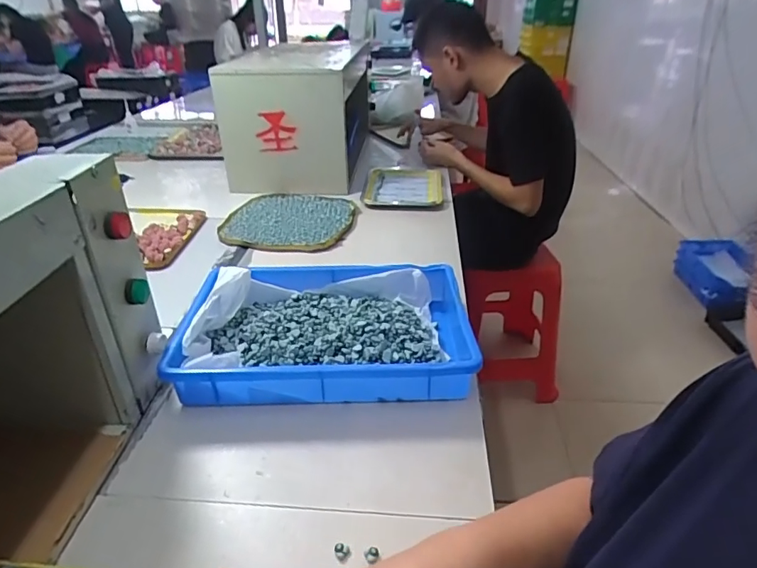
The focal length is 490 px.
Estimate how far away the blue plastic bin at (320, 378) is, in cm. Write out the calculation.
Edge pixels: (159, 363), (482, 357)
Real size ~ 43.6 cm
Size in pixels = sqrt((482 - 159)**2 + (363 - 357)**2) = 323 px
Distance = focal length * real size / size in pixels = 490 * 43.6 / 323 = 66.1 cm
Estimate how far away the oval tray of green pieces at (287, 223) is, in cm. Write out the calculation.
Edge pixels: (223, 221), (352, 225)
Real size ~ 26.9 cm
Size in pixels = sqrt((352 - 223)**2 + (225 - 221)**2) = 129 px
Distance = focal length * real size / size in pixels = 490 * 26.9 / 129 = 102.2 cm
